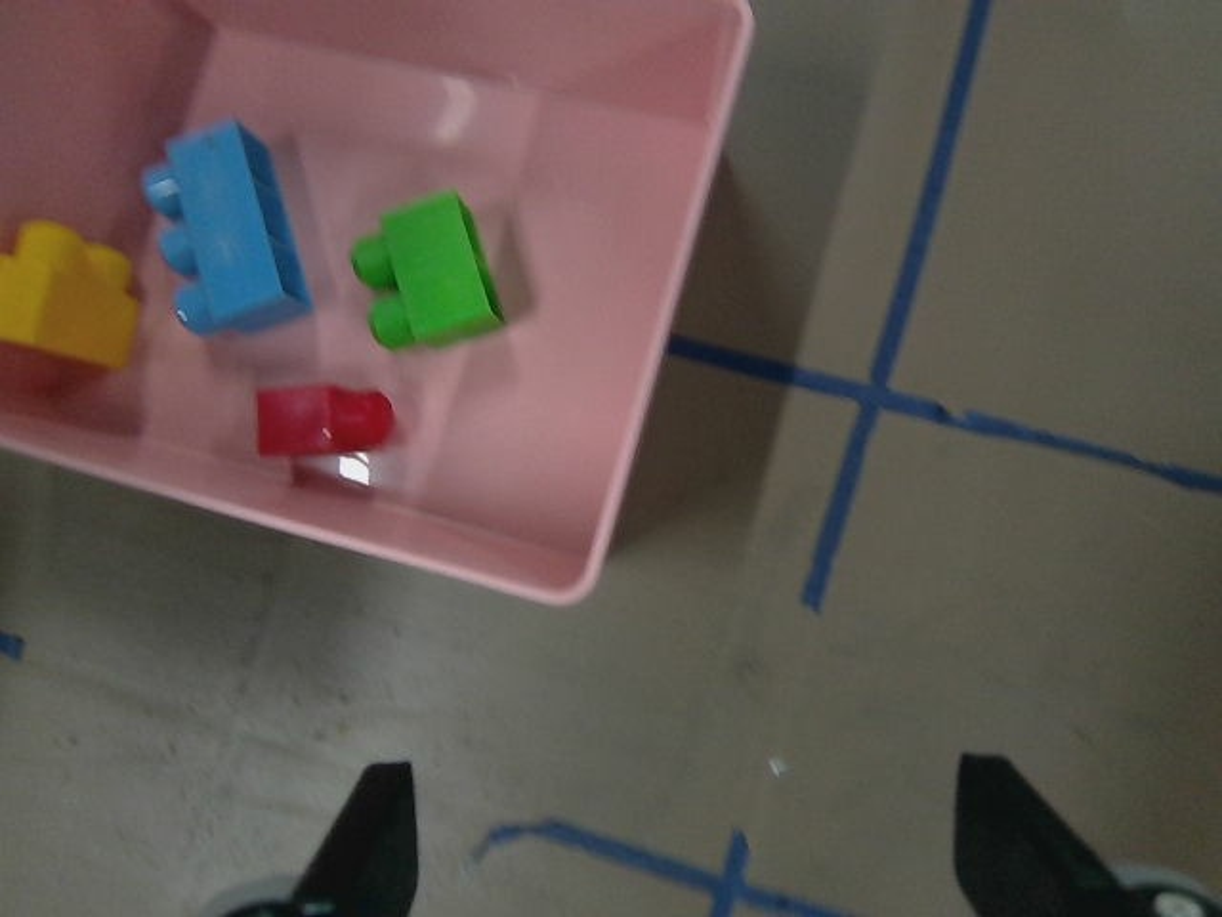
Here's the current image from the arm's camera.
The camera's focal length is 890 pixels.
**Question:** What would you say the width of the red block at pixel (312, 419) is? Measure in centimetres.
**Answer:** roughly 3.0 centimeters

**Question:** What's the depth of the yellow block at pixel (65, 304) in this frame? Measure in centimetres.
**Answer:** roughly 40.3 centimeters

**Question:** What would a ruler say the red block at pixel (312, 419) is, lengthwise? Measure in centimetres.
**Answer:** roughly 5.9 centimeters

